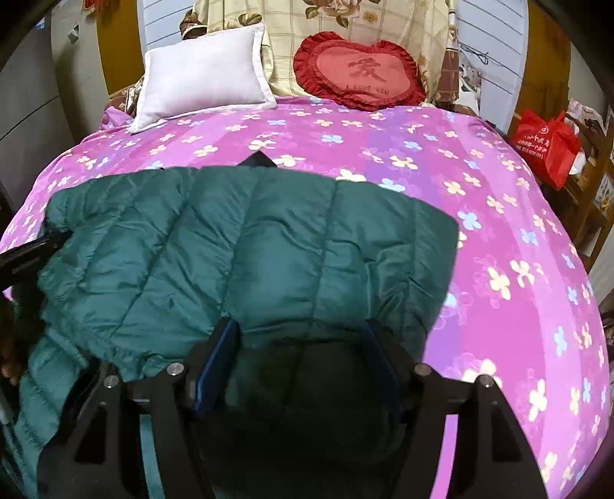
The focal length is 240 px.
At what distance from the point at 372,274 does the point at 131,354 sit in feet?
0.467

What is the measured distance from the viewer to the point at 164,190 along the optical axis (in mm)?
154

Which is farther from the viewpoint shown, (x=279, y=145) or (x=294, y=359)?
(x=279, y=145)

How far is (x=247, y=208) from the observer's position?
5.56 inches

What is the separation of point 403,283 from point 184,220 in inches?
5.45

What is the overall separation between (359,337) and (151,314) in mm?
113

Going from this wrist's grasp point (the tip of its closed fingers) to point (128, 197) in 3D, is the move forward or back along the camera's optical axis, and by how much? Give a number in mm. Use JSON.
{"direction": "forward", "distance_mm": 23}

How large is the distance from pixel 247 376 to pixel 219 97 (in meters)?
0.661

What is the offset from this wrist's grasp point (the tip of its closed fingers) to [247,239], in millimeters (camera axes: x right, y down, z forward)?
(-29, -49, 1)

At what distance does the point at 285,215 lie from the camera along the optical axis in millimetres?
134

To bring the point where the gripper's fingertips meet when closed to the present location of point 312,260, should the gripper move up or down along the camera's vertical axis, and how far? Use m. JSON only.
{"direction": "up", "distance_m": 0.037}

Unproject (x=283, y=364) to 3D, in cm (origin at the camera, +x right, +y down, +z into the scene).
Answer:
(-0.6, 4.7, 10.0)

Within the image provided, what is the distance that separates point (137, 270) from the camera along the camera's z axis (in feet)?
0.403

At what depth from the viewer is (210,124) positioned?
425 mm

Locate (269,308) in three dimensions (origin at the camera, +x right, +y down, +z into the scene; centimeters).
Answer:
(-1.3, 2.2, 11.2)

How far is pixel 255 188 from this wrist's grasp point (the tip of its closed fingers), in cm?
9.3

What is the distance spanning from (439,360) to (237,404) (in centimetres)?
14.0

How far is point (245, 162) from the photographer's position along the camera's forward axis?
0.717ft

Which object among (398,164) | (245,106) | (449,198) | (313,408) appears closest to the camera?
(313,408)

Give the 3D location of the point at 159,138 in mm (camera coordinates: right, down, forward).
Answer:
(-305, -275, 406)

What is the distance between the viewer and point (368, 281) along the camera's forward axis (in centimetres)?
11.8

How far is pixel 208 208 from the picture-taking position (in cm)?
14.1

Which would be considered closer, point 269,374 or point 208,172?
point 269,374

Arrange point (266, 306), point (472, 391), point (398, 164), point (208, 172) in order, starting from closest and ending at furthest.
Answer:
point (472, 391) < point (266, 306) < point (208, 172) < point (398, 164)

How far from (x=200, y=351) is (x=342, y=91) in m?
0.791

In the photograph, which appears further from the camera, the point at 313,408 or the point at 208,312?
the point at 208,312

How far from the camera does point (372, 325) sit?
10.0 cm
